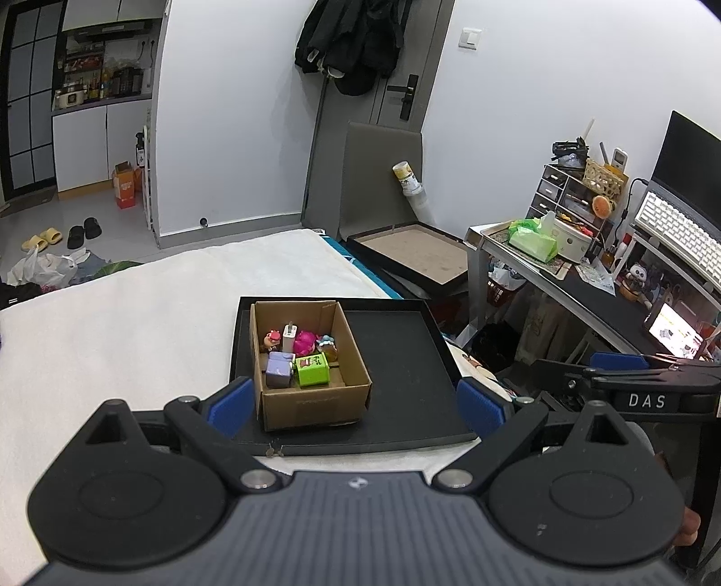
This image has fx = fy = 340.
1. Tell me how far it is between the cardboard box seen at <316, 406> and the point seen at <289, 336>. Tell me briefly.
Around 16.2 cm, point to point.
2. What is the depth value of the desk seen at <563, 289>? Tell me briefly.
Its depth is about 55.4 cm.
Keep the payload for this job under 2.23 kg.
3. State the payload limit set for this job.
The payload must stay under 2.23 kg.
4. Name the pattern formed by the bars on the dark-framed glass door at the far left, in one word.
Grid
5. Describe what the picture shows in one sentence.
A black gripper with blue pads faces an open cardboard box of colourful toys on a black tray, in a room with a cluttered desk on the right and a kitchen area in the background.
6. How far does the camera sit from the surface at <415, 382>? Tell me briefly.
61.5 cm.
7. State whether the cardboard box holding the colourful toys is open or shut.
Open
